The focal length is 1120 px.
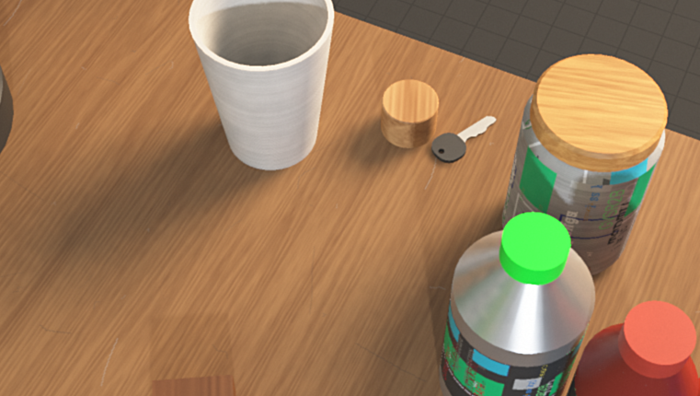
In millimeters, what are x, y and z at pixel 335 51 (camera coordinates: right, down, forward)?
(-10, -97, 738)

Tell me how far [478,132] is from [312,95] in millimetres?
121

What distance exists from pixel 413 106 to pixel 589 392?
24.0 cm

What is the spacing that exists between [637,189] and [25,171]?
1.188 feet

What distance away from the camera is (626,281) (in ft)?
2.10

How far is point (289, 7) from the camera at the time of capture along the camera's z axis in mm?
651

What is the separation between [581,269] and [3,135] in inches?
14.36

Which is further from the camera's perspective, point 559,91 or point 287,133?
point 287,133

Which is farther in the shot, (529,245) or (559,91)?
(559,91)

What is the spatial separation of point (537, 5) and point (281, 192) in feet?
4.32

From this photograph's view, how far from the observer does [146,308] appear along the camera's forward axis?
63.0cm

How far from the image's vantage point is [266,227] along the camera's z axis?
661 mm

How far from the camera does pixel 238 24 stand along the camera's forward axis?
2.158 ft

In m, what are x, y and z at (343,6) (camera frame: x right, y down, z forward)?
(-0.011, -0.324, 1.898)

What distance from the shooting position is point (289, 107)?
2.057 feet

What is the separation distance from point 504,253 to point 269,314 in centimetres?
18.2

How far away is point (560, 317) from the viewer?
506 mm

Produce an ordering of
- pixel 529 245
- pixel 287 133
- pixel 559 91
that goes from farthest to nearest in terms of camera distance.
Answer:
1. pixel 287 133
2. pixel 559 91
3. pixel 529 245

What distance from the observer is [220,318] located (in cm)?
62.7

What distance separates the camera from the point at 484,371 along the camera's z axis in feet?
1.76

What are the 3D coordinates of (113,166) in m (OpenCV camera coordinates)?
(-0.144, -0.019, 0.686)

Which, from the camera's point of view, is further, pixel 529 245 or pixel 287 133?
pixel 287 133

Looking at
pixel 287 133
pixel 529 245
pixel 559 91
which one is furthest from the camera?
pixel 287 133
